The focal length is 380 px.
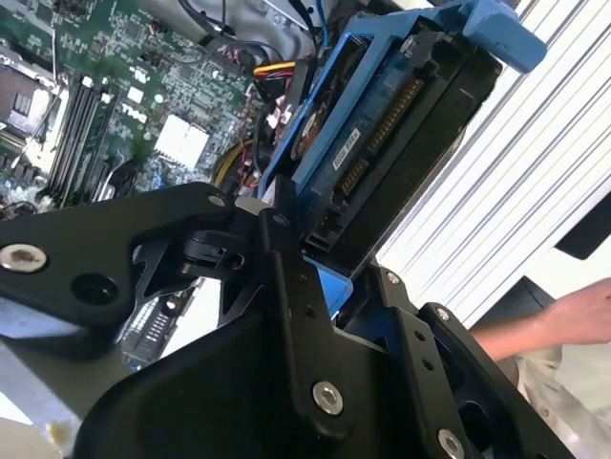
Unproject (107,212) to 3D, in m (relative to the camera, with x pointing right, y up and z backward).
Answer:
(-0.043, 0.003, -0.082)

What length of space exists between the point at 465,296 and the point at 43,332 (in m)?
0.518

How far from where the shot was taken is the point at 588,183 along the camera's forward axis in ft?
1.413

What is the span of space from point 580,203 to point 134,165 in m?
0.509

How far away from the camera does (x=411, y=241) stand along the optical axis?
46.8 cm

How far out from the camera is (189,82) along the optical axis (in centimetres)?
36.9

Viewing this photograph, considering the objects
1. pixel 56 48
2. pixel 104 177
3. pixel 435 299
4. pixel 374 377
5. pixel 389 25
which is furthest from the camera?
pixel 435 299

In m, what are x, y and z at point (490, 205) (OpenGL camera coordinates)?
(0.219, 0.028, -0.445)

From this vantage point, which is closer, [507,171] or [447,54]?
[447,54]

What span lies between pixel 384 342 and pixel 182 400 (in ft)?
0.177

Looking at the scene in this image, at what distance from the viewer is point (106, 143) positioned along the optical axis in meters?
0.395

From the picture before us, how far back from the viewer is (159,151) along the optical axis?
1.299 feet

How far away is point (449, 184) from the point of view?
43.5cm

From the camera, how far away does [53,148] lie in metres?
0.396

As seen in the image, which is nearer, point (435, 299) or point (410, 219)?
point (410, 219)

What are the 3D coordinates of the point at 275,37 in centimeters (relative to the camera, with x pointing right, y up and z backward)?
(-2.8, 18.2, -35.9)

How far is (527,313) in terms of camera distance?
25.12 inches

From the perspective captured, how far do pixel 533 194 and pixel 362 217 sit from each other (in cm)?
41.2

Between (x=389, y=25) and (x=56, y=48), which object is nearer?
(x=389, y=25)

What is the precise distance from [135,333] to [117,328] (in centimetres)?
39.5

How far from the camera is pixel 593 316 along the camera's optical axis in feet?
1.841

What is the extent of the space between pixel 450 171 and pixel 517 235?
0.126 metres

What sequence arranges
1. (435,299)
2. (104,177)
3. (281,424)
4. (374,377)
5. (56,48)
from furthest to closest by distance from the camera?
(435,299) → (104,177) → (56,48) → (374,377) → (281,424)
